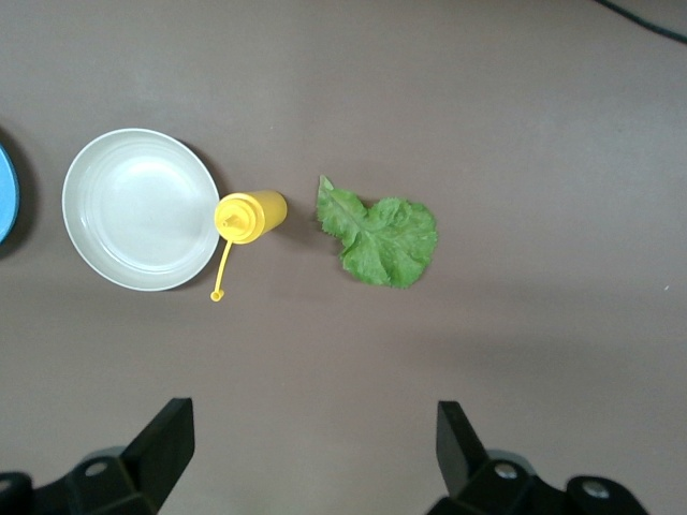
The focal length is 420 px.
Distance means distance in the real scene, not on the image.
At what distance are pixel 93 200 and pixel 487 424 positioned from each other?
1.951 feet

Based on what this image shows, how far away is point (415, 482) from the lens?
1.935 ft

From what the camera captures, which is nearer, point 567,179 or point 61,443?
point 567,179

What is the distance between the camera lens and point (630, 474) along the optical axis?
1.878 feet

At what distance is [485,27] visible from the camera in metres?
0.470

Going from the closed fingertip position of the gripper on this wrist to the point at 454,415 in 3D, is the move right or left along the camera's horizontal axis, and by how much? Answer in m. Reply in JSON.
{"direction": "right", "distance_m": 0.045}

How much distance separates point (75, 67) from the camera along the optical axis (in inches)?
19.56

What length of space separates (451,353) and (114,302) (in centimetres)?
45.5

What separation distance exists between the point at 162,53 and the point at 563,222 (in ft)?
1.723

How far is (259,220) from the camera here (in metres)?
0.388

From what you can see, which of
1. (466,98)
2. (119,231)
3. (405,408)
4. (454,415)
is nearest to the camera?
(454,415)

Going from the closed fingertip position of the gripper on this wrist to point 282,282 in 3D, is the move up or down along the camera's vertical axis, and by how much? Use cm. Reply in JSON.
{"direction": "up", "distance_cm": 2.9}

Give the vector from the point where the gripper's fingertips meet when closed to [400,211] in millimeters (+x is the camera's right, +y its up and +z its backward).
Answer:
(77, 118, -344)

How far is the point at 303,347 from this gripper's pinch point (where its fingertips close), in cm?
39.9

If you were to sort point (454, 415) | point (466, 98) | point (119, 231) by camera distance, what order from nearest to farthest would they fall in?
point (454, 415) < point (466, 98) < point (119, 231)

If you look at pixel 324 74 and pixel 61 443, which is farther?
pixel 61 443

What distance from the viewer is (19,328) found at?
56.7cm

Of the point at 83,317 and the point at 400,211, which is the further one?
the point at 83,317

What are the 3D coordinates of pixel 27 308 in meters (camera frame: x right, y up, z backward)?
(-0.435, -0.067, -0.561)

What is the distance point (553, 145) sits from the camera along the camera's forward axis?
49.1 centimetres

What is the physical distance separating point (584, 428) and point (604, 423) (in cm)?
2.8

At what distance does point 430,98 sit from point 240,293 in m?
0.339

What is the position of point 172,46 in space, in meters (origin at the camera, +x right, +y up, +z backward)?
(-0.206, 0.252, -0.487)

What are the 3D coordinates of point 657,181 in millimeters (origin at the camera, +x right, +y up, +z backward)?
(374, 93, -495)

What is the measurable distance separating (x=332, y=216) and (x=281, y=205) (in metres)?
0.063

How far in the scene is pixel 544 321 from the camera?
0.535m

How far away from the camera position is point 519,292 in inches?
20.80
